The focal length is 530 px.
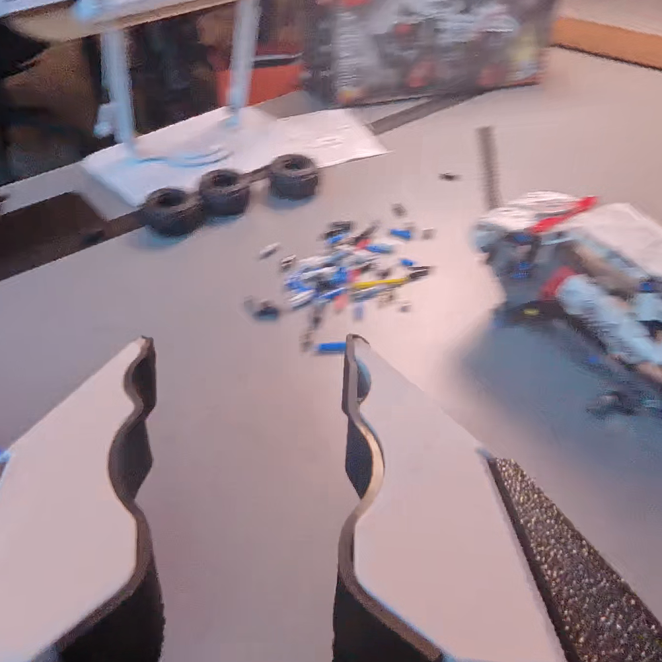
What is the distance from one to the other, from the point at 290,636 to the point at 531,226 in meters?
0.27

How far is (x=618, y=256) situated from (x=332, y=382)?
6.78 inches

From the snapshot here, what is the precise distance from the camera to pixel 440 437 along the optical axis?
0.334 ft

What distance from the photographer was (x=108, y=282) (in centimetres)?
43.2

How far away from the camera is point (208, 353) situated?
1.218 ft

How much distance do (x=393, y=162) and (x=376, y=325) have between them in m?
0.26

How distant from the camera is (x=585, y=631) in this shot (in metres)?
0.07

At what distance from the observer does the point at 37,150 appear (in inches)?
90.98

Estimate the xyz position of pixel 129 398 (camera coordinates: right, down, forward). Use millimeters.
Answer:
(-42, 14, 103)

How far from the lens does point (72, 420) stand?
9.5cm

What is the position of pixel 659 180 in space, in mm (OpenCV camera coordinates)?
(295, -131, 562)

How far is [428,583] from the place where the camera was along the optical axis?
0.07 metres

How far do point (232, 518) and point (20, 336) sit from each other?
0.23 m

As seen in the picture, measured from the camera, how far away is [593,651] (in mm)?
64
